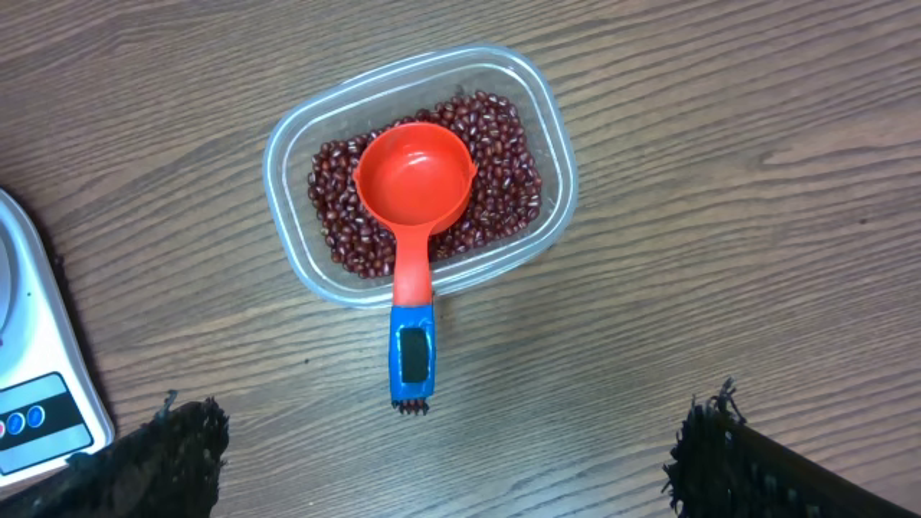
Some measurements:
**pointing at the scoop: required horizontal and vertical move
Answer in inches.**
Left 0.9 in; up 0.1 in

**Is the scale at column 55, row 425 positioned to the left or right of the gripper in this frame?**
Left

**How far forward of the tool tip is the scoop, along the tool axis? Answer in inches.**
7.9 in

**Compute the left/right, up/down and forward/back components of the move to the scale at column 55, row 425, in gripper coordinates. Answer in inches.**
Left 10.6 in; down 6.3 in; forward 6.3 in

